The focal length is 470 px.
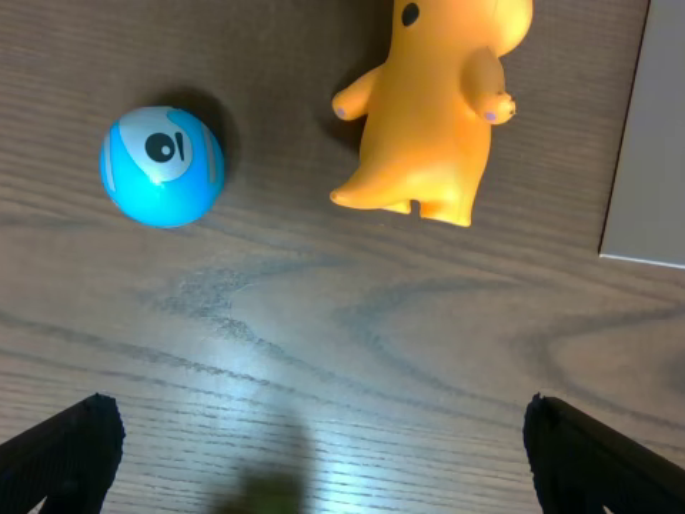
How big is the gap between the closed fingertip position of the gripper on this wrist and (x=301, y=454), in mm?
206

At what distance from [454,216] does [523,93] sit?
0.10m

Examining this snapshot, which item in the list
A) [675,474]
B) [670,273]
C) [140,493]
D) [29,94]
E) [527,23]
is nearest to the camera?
[675,474]

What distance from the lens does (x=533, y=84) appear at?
0.27 metres

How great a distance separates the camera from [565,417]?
8.1cm

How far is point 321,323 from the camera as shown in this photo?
0.27 meters

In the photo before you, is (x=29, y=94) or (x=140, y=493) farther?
(x=140, y=493)

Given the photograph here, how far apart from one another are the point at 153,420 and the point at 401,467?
15.4 cm

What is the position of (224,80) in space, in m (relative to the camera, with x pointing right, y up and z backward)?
(-0.066, 0.099, -0.256)

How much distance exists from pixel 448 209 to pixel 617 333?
0.16 m

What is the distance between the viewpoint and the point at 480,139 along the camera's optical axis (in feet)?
0.69

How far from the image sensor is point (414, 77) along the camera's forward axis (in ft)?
0.70

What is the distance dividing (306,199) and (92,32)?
14.9cm

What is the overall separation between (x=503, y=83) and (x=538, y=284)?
13.6 centimetres

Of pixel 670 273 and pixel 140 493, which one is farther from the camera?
pixel 670 273

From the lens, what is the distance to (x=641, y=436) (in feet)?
0.99

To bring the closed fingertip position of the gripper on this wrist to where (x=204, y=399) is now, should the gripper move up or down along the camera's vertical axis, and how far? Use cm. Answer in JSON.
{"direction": "down", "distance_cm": 5.1}

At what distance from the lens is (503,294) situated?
28.4 cm

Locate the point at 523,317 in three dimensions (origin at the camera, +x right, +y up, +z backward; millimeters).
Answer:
(109, -37, -287)

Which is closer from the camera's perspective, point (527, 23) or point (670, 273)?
point (527, 23)

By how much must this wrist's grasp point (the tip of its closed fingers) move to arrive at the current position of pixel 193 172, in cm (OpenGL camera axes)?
(-6.2, 7.2, -11.3)

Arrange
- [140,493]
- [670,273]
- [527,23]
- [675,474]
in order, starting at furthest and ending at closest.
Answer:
[670,273] > [140,493] > [527,23] > [675,474]

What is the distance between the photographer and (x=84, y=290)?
258 mm

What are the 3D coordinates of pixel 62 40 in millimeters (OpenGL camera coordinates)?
(-154, 119, -244)

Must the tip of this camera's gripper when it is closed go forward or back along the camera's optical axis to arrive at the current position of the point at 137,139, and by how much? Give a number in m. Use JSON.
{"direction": "forward", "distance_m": 0.104}

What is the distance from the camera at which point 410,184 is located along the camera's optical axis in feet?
0.70

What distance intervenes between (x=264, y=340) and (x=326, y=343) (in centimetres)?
3.6
